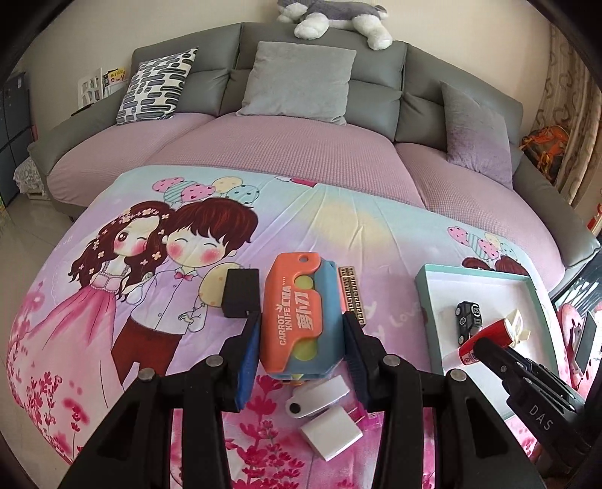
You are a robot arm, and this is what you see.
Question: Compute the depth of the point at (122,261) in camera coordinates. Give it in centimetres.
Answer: 26.3 centimetres

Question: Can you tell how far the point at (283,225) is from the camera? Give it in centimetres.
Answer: 34.1 centimetres

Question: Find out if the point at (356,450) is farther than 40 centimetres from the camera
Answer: No

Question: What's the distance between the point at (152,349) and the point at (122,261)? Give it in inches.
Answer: 5.8 inches

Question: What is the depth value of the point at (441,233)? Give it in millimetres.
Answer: 378 millimetres

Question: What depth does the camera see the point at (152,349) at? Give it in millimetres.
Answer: 201 millimetres

